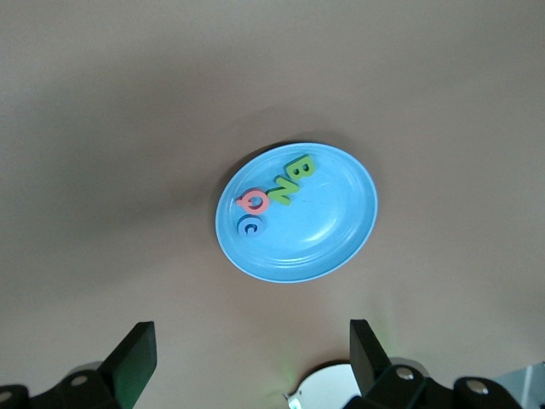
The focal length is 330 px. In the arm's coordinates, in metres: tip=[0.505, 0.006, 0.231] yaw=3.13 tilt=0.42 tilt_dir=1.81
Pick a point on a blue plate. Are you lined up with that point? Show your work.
Blue plate: at (295, 242)
Going straight down, the gripper lands at: (238, 153)
Offset right in the image ≈ 0.068 m
Offset up in the image ≈ -0.128 m
Image right, in the arm's axes = (cos(yaw), sin(yaw)) = (cos(3.13), sin(3.13)) = (-1.000, 0.012)
Image up, in the arm's axes = (-sin(yaw), cos(yaw)) = (-0.012, -1.000)
Move = offset right · image right + offset up · image up = 0.068 · (-1.000, 0.012) + (-0.128) · (-0.012, -1.000) = (-0.066, 0.129) m
Target = tip + move = (0.505, 0.006) + (-0.066, 0.129) = (0.439, 0.135) m
Distance to move = √((-0.066)² + 0.129²) = 0.145 m
Lined up (within 0.02 m)? 0.145 ≥ 0.02, so no
